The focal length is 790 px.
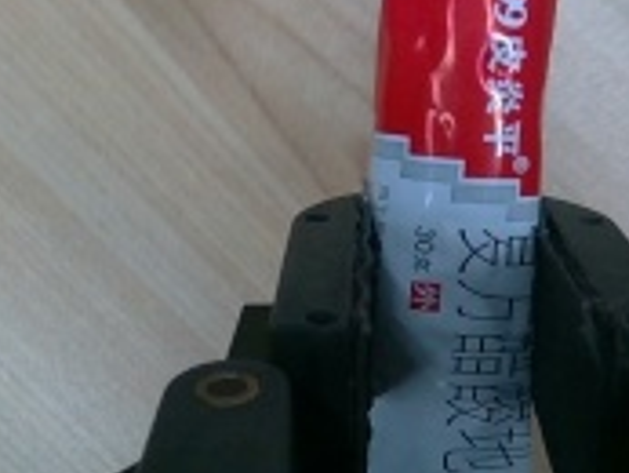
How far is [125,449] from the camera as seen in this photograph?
0.509 ft

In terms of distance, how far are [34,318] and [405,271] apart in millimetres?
87

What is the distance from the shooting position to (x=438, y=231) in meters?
0.092

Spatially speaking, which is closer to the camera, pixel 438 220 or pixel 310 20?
pixel 438 220

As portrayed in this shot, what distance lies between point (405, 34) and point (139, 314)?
8.2 centimetres

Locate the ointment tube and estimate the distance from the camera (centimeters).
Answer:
[467, 85], 8.9 centimeters

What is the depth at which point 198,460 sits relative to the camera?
0.064m

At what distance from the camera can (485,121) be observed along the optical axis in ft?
0.295

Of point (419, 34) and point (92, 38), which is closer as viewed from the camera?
point (419, 34)

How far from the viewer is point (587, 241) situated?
0.292 feet

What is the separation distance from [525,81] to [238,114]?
0.214 ft

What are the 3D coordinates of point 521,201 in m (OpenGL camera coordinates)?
(0.025, 0.004, -0.092)

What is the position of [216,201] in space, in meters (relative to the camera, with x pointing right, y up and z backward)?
(-0.017, 0.006, -0.146)

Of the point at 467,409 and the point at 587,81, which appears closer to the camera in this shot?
the point at 467,409

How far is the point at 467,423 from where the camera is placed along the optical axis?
95 mm

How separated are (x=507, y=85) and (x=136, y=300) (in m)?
0.087

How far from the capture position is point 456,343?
9.4 centimetres

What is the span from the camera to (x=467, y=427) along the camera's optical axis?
0.095 m
